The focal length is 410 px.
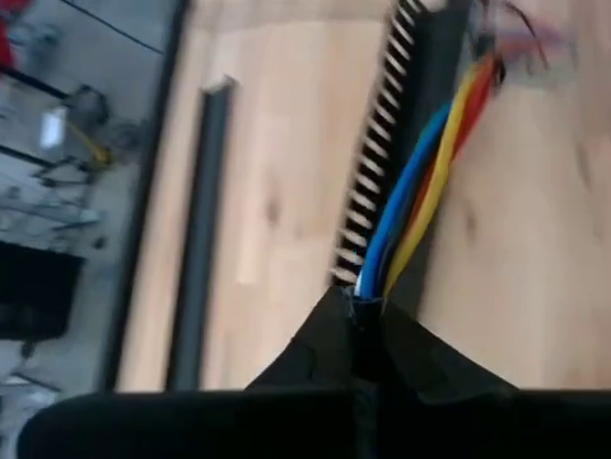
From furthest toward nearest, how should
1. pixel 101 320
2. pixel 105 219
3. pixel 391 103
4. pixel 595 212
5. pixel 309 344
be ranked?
1. pixel 105 219
2. pixel 101 320
3. pixel 391 103
4. pixel 595 212
5. pixel 309 344

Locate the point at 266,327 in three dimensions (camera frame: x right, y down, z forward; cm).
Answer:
(-3.5, 8.9, 37.7)

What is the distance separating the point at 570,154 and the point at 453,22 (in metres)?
0.15

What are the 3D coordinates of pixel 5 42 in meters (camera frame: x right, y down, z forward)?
(-2.292, -1.426, 3.209)

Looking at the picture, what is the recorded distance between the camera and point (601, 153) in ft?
0.80

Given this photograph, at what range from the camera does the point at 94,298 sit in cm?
230.4

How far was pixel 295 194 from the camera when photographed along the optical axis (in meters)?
0.40

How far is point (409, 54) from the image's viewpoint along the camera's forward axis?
328 millimetres

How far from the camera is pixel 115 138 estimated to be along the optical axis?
2638 millimetres

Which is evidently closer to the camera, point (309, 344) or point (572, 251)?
point (309, 344)

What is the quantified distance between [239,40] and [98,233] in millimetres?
2262

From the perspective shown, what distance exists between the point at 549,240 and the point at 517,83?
0.381 ft

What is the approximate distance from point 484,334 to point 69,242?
2.84 m

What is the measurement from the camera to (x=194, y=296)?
1.478ft

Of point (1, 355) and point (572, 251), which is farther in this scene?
point (1, 355)

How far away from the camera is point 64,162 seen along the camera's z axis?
282.3 centimetres

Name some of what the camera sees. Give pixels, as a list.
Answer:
- cables [419,191]

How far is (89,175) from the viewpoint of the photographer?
2.74 m
